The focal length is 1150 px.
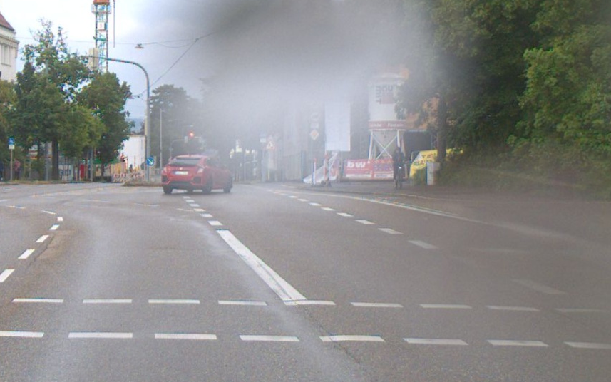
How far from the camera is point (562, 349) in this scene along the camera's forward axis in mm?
9587

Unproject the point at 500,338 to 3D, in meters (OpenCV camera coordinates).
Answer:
(1.60, 1.17, 9.88)

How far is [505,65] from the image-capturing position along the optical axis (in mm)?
42404

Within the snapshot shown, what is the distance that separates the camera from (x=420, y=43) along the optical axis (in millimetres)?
43244

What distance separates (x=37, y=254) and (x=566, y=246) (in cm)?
938

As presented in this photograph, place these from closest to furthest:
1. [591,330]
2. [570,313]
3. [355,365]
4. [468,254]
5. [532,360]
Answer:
1. [355,365]
2. [532,360]
3. [591,330]
4. [570,313]
5. [468,254]

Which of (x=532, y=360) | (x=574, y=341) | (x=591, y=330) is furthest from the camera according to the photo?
(x=591, y=330)

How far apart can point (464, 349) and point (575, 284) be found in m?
6.11

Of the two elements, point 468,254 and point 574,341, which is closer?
point 574,341

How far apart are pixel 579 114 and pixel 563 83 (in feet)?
3.60

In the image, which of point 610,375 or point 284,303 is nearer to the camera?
point 610,375

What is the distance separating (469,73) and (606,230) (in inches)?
883

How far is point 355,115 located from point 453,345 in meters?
70.1

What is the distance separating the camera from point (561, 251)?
20.0 meters

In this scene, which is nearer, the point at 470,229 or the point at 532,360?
the point at 532,360

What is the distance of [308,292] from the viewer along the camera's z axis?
12866mm

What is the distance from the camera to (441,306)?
39.5ft

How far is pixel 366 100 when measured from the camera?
79.3 meters

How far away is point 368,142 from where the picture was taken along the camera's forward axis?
7956 centimetres

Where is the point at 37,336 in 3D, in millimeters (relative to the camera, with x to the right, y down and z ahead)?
(-2195, 1143, 9323)

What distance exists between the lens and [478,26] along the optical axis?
4086 centimetres

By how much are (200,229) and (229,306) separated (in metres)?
11.4

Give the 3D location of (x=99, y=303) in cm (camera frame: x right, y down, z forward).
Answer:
(-205, 108, 1139)
